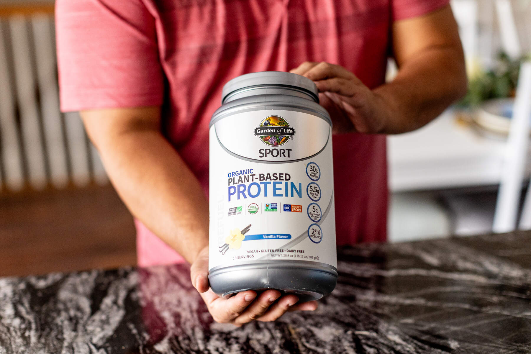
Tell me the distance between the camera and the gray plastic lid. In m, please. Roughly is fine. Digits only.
0.79
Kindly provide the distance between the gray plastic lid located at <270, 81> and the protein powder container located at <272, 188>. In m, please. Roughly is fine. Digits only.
0.13
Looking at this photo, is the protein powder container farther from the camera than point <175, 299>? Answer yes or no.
no
